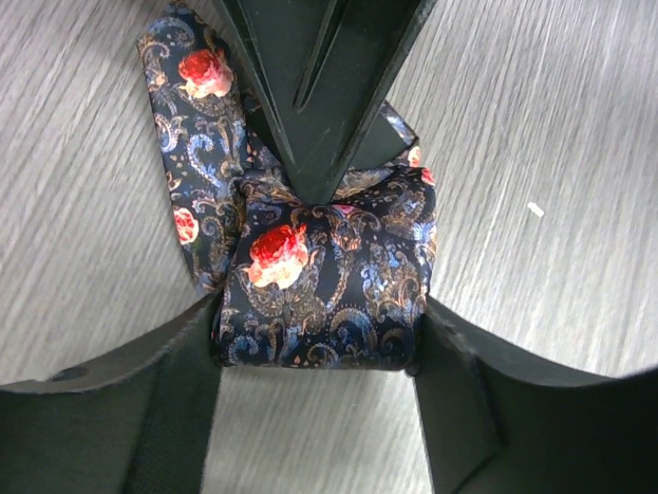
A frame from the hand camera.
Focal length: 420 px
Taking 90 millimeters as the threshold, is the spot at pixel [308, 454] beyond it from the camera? Yes.
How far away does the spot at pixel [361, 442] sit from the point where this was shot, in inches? 6.3 inches.
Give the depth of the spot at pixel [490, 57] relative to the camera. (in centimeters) 19.3 centimeters.
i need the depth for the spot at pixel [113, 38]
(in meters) 0.155 meters.
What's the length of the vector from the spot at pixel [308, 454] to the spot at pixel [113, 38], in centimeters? 17.2 centimeters.
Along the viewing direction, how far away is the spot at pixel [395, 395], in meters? 0.164 meters.
